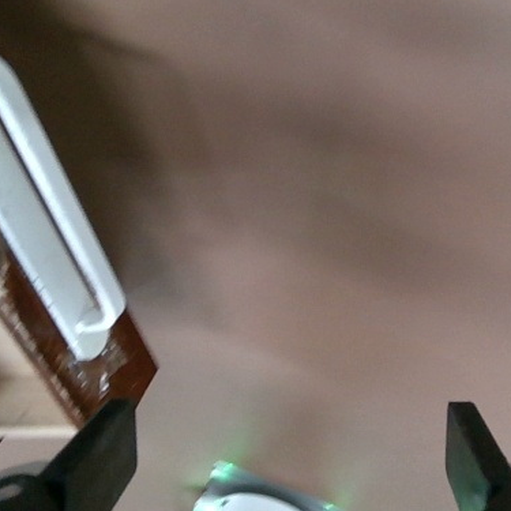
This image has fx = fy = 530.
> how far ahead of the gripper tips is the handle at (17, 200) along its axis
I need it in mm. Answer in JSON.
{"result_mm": 150}
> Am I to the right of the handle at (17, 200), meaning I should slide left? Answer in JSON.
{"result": true}
